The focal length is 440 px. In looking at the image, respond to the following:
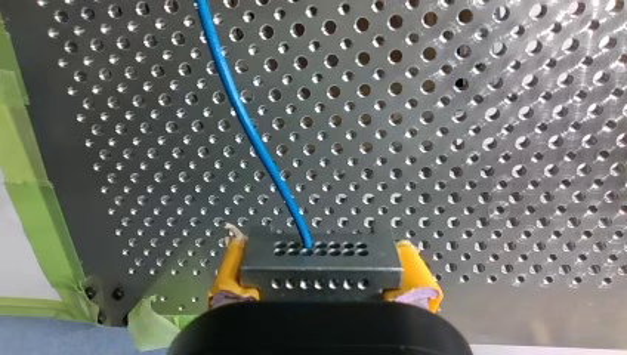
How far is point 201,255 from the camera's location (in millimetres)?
374

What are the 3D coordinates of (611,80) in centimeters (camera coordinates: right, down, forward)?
(17.6, -6.5, 26.5)

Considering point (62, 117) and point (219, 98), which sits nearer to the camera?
point (219, 98)

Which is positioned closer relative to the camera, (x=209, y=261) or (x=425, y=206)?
(x=425, y=206)

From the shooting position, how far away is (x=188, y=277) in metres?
0.39

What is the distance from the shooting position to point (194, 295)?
1.297 ft

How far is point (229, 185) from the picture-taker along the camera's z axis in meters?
0.34

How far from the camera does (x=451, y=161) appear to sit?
0.993ft

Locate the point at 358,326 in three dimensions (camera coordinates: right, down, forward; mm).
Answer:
(8, 25, 80)

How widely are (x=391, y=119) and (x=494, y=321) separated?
188 mm

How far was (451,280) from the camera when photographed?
13.64 inches

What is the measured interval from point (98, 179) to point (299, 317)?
12.68 inches

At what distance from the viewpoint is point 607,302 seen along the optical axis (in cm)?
33.4

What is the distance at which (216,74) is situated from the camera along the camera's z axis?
298 mm

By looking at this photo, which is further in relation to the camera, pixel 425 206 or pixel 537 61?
pixel 425 206

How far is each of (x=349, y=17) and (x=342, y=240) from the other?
0.19m

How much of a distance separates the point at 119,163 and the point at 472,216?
26.8cm

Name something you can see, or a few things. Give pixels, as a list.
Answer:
- thin blue cable (255, 141)
